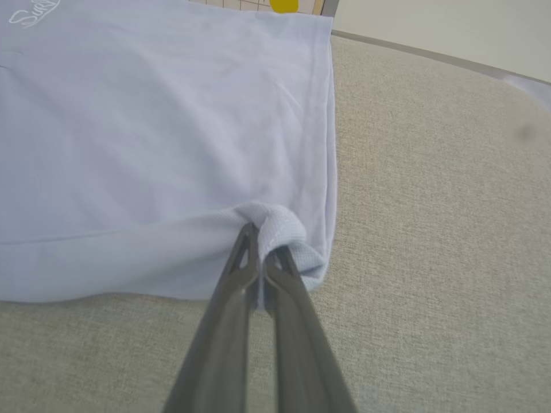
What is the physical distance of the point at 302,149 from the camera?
219mm

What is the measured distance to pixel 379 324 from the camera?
17.0cm

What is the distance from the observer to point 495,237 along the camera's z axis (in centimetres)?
21.8

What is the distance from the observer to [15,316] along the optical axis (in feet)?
0.450

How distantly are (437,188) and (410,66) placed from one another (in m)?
0.191

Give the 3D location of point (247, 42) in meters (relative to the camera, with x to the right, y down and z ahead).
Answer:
(-0.028, -0.169, 0.289)

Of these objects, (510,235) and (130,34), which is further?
(130,34)

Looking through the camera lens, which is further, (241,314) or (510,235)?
(510,235)

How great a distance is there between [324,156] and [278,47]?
15.4cm

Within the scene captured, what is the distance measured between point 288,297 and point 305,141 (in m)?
0.171

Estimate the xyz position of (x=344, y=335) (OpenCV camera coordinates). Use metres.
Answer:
(0.038, 0.073, 0.163)

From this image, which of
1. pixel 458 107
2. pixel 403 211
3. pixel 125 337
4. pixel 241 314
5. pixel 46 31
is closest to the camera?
pixel 241 314

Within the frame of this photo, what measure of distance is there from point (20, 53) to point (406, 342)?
0.363 metres

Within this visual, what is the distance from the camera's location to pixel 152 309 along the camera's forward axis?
152 mm

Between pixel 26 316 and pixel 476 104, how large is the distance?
42.7 centimetres

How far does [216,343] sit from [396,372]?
0.141 meters

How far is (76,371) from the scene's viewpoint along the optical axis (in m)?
0.133

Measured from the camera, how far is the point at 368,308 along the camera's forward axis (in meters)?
0.173

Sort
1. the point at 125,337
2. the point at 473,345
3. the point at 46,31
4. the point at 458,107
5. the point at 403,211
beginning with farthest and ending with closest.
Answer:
the point at 458,107, the point at 46,31, the point at 403,211, the point at 473,345, the point at 125,337

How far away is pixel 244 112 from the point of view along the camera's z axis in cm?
22.5

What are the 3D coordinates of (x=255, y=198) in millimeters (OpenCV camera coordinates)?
(-12, -5, 177)

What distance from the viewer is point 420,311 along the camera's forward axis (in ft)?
0.584

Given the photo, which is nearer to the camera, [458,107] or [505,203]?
[505,203]
